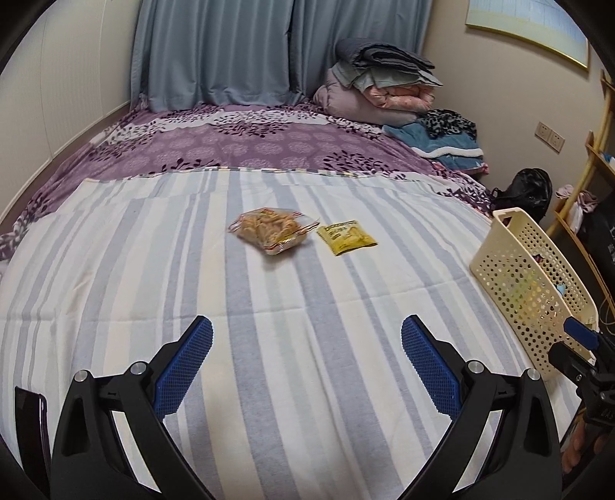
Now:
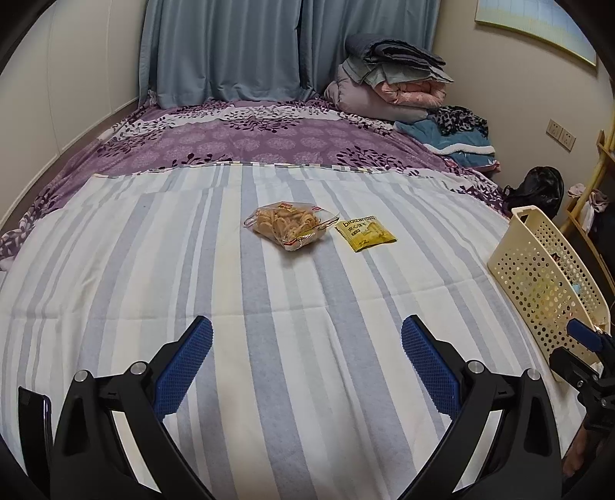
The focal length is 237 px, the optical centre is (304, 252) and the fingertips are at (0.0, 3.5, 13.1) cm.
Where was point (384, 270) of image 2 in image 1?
[364, 273]
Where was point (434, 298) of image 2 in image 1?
[413, 299]
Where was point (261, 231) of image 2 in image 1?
[245, 236]
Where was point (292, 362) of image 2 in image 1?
[273, 361]
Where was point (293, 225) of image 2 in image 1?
[275, 230]
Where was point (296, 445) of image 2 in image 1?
[277, 440]
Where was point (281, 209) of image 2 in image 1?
[263, 214]
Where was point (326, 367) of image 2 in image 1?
[305, 366]
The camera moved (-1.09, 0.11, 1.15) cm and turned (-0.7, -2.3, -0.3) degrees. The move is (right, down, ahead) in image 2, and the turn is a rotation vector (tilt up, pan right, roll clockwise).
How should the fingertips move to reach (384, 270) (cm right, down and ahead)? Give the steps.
In image 1: (364, 273)
Lens distortion: too large to triangulate
Estimated depth ≈ 27.6 cm
Right of the camera ≈ 9.7 cm
Down from the camera ≈ 2.2 cm
From the fingertips = (right, down, depth) - fingertips = (9.7, 2.2, 27.6) - (0.0, 3.5, 13.1) = (9.7, -1.3, 14.5) cm
Would the fingertips close on that exact spot? no
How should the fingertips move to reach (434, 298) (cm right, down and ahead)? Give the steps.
In image 1: (413, 299)
Lens distortion: too large to triangulate
Estimated depth ≈ 25.2 cm
Right of the camera ≈ 15.7 cm
Down from the camera ≈ 5.6 cm
From the fingertips = (right, down, depth) - fingertips = (15.7, 5.6, 25.2) - (0.0, 3.5, 13.1) = (15.7, 2.1, 12.1) cm
Would the fingertips close on that exact spot? no
